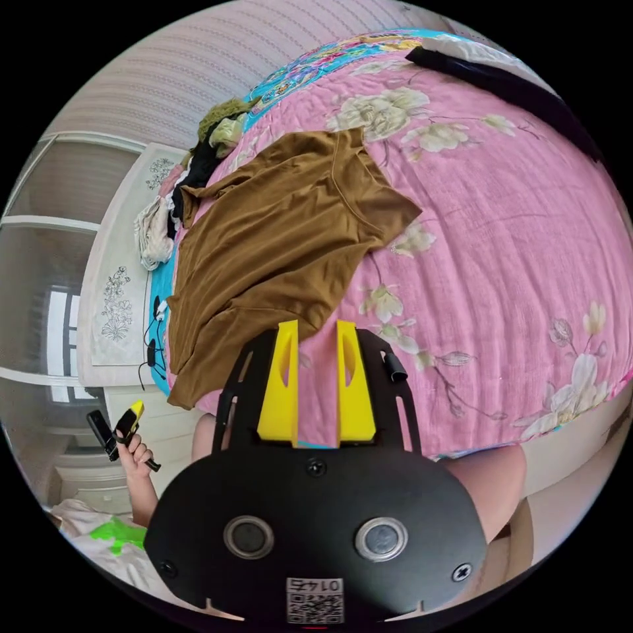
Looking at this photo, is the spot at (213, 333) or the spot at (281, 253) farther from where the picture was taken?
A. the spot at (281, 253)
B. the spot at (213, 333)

B

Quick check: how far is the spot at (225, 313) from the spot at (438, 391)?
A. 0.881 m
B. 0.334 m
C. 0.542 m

B

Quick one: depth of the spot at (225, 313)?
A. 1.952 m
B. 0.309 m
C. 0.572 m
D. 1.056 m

B

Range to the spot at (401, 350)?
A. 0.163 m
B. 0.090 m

A

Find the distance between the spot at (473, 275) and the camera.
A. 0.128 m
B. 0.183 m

A

